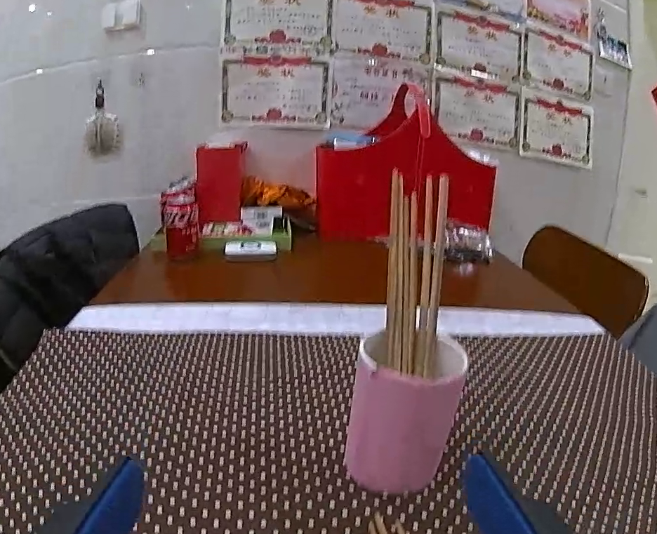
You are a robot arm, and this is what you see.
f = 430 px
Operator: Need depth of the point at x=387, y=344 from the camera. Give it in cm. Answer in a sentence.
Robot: From the lens, the point at x=387, y=344 is about 32.9 cm away.
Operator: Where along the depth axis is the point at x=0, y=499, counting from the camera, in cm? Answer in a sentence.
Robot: Along the camera's viewing axis, the point at x=0, y=499 is 23.2 cm out.
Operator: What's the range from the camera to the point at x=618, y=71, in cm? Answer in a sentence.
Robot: Seen from the camera, the point at x=618, y=71 lies at a depth of 109.0 cm.
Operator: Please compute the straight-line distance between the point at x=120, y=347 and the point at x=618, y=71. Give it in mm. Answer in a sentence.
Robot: The actual distance between the point at x=120, y=347 and the point at x=618, y=71 is close to 1558 mm.
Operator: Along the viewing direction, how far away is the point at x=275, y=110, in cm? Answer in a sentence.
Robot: From where the picture was taken, the point at x=275, y=110 is about 105.0 cm away.
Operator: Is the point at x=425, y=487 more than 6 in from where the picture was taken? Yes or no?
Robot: yes
